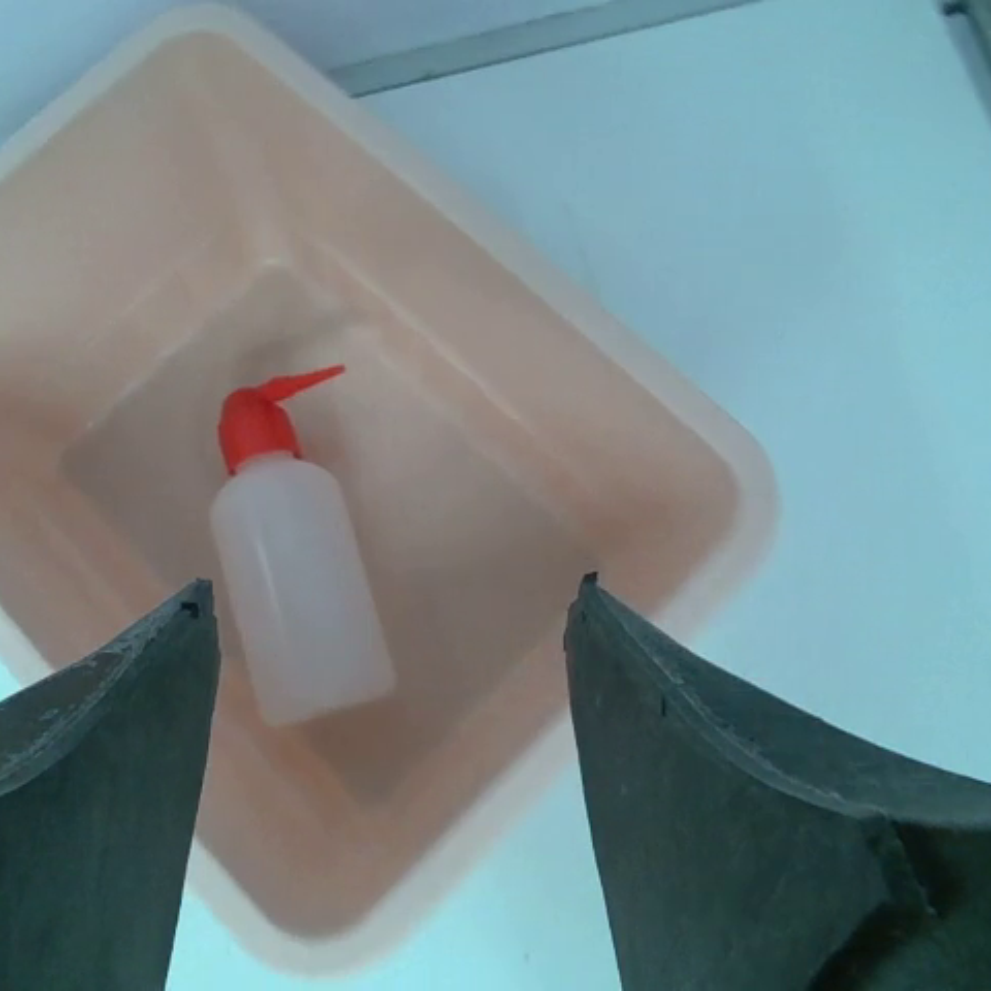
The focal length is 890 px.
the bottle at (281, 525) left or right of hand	Left
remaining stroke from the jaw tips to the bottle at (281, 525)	5.6 in
